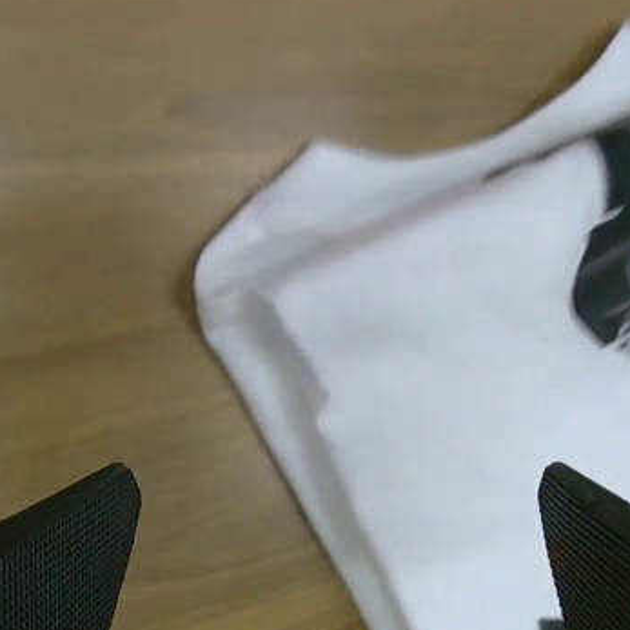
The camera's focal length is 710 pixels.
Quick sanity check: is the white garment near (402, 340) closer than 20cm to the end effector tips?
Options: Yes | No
Yes

